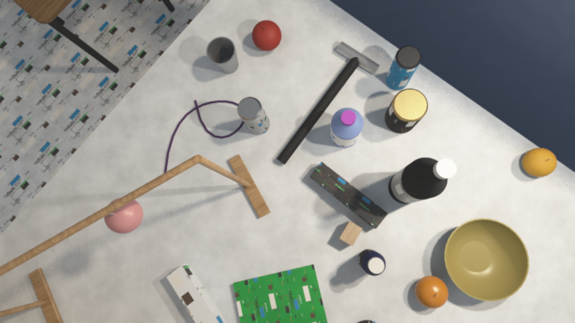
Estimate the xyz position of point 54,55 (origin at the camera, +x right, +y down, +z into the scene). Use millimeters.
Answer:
(-1089, -496, 1769)

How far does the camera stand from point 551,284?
81.4 cm

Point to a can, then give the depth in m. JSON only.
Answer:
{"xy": [253, 115], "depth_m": 0.799}

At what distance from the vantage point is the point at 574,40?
2.563ft

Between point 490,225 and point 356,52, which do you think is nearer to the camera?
point 490,225

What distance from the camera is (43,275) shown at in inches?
36.00

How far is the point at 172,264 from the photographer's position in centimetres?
89.7

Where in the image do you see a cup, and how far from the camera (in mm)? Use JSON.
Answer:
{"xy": [223, 54], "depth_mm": 952}

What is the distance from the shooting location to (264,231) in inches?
35.02

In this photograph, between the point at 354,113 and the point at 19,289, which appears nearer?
the point at 354,113

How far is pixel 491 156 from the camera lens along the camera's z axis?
0.870m

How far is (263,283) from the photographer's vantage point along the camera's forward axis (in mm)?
857

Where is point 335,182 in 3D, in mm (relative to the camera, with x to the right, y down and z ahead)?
(109, 47, 853)

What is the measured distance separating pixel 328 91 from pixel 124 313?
71.0 centimetres

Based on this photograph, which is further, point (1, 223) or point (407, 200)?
point (1, 223)

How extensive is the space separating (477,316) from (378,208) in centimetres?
31.2

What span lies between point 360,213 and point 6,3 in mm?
2031

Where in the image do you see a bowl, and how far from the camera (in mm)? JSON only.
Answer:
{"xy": [486, 259], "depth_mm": 830}

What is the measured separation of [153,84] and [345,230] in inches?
23.91

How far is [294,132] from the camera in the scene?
0.923 metres
